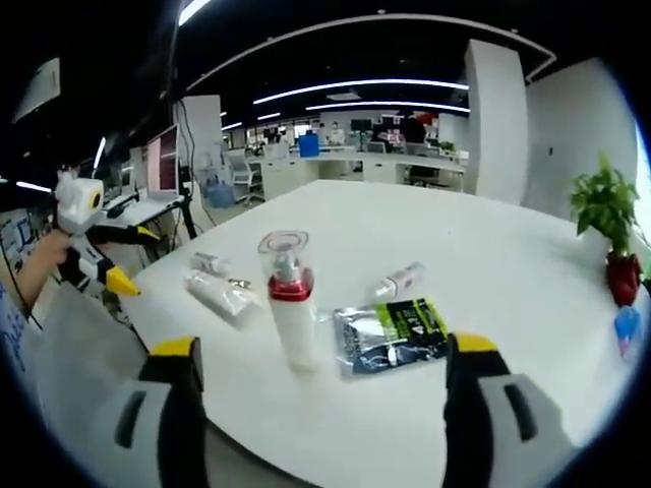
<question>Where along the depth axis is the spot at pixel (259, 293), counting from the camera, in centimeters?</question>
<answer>It's roughly 35.5 cm from the lens.</answer>
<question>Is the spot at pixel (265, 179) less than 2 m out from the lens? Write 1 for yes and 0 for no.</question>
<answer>0</answer>
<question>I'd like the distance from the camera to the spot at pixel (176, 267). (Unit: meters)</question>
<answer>0.440 m, roughly.</answer>
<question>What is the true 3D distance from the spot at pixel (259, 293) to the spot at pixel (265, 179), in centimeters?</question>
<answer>roughly 294.3 cm</answer>
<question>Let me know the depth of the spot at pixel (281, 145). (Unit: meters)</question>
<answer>The spot at pixel (281, 145) sits about 2.926 m away.</answer>
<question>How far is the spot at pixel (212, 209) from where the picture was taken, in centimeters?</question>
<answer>The spot at pixel (212, 209) sits about 325.4 cm away.</answer>
